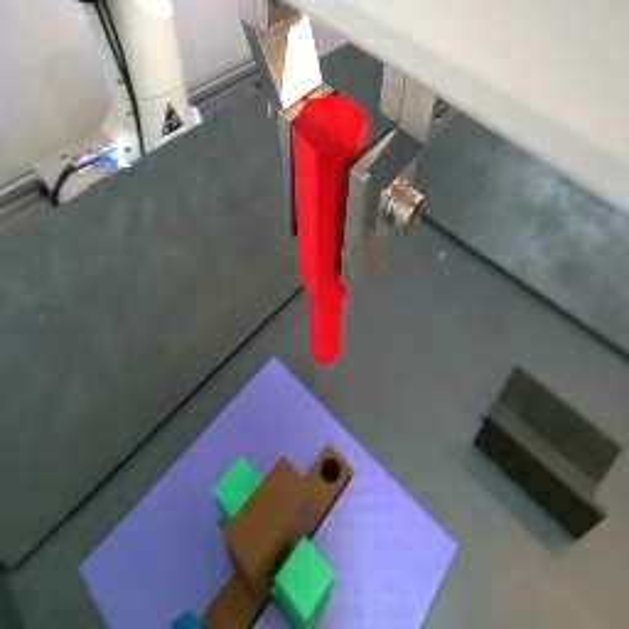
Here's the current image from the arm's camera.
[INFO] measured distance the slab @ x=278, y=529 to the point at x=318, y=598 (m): 0.046
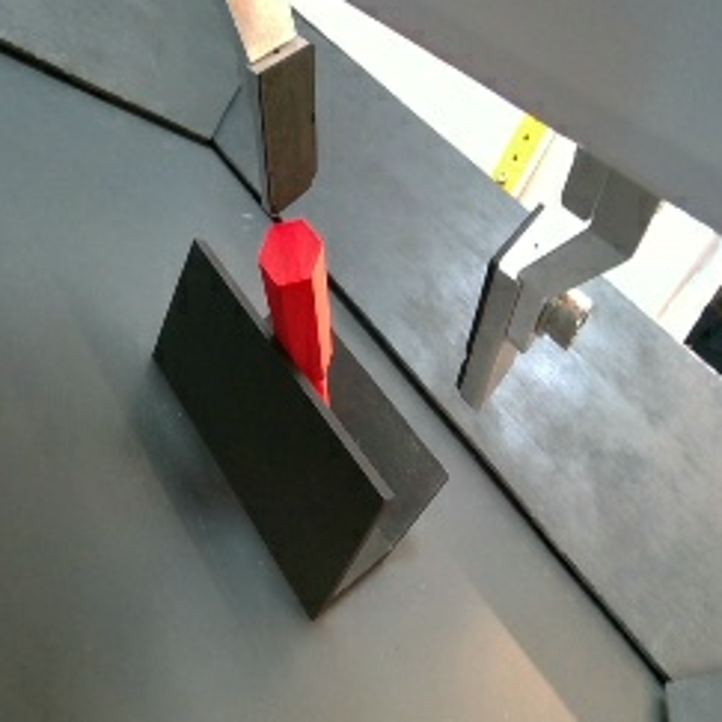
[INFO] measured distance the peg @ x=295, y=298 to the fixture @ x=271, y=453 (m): 0.049
